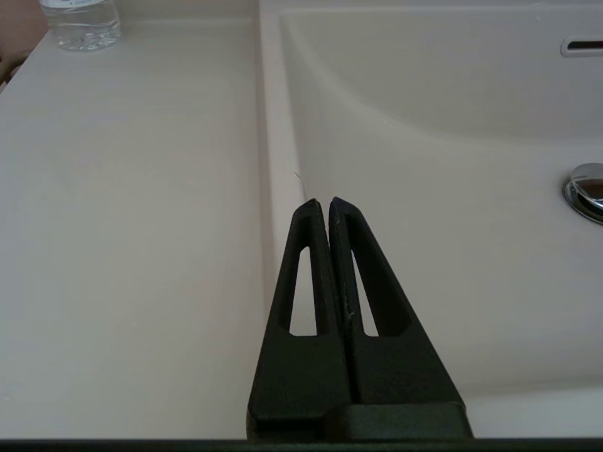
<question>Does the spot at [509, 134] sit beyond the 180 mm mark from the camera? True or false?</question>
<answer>True.</answer>
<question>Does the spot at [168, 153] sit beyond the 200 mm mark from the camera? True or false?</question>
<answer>True.</answer>
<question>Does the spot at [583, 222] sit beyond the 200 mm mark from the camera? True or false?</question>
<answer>True.</answer>
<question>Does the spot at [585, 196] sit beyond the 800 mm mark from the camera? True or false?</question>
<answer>False.</answer>
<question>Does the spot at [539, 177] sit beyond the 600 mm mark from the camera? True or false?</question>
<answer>False.</answer>
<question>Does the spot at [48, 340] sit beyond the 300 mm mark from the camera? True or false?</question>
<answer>False.</answer>
